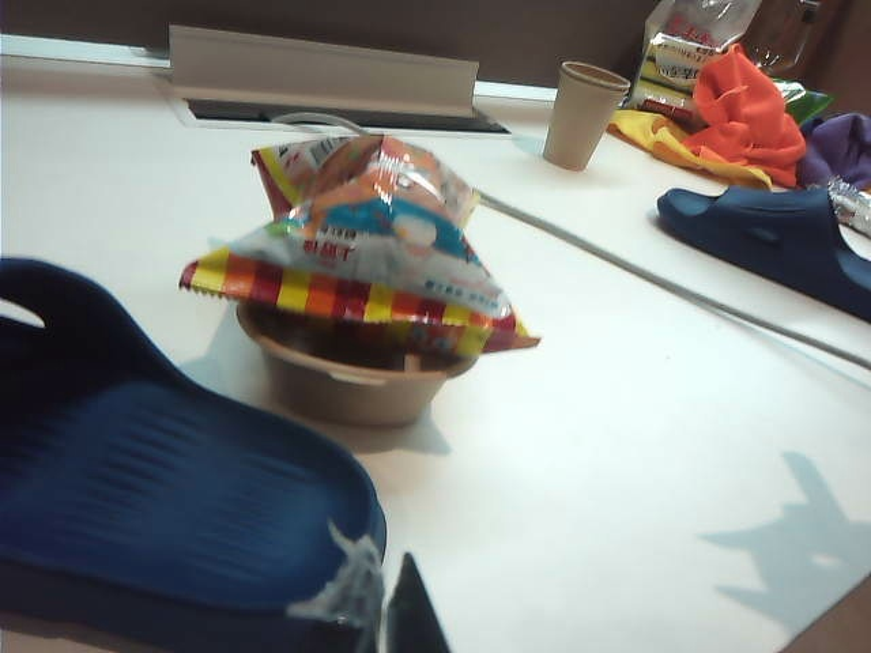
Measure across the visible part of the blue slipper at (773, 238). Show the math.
Actual span ≈ 8.1 cm
Edges: (759, 273), (793, 191)
Span in the image = √((793 − 759)² + (273 − 191)²) = 89 px
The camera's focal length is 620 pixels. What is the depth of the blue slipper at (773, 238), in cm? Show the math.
Distance from the camera = focal length × actual span ÷ span in the image = 620 × 8.1 ÷ 89 = 56.4 cm
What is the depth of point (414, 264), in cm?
25.7
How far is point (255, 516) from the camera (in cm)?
22.1
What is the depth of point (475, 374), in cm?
35.8
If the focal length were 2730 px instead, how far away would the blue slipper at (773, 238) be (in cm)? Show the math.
Distance from the camera = focal length × actual span ÷ span in the image = 2730 × 8.1 ÷ 89 = 248.5 cm
